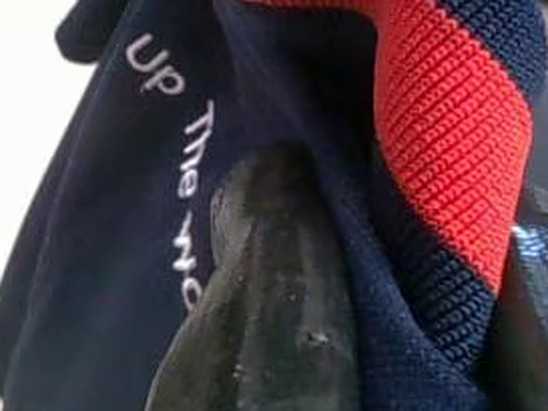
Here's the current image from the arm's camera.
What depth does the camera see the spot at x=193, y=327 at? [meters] 0.069 m
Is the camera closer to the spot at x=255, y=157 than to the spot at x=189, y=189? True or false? true
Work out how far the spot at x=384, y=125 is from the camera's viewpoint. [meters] 0.066 m
